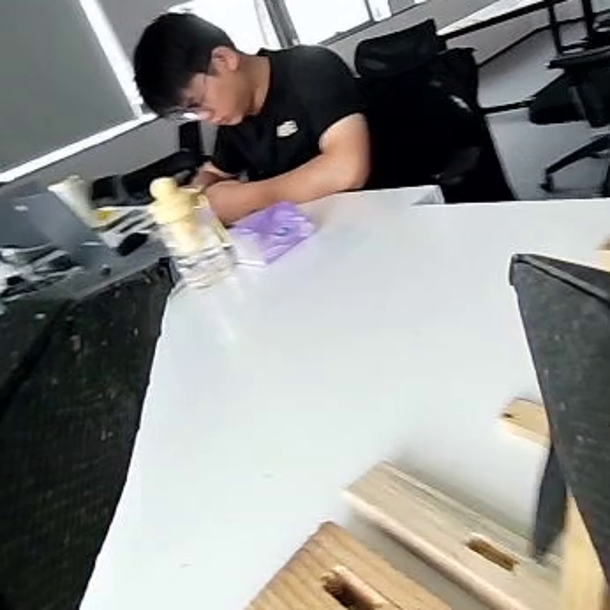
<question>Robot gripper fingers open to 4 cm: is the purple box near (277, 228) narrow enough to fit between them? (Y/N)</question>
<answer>N</answer>
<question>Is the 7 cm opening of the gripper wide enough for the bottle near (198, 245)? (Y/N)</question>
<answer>N</answer>
